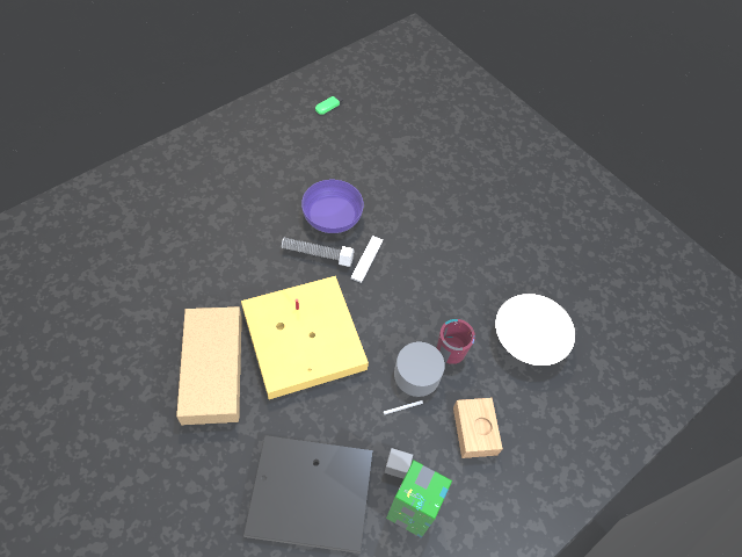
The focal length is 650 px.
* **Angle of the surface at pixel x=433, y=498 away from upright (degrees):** 90
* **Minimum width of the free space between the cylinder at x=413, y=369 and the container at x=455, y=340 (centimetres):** 0.7
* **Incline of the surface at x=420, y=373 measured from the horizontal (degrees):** 0
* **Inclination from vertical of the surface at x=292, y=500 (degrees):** 90
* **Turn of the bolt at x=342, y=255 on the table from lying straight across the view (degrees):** 13
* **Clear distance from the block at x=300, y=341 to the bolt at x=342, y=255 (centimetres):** 2.4
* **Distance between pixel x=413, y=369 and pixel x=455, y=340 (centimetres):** 8.4
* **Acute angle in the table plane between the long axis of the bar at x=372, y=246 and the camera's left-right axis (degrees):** 67
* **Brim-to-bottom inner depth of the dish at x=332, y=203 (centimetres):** 2.4
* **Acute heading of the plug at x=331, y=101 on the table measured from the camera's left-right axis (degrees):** 42
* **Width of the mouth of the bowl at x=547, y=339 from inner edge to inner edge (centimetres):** 9.8
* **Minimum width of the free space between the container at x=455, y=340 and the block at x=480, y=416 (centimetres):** 5.6
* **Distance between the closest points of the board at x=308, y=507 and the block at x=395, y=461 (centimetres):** 1.6
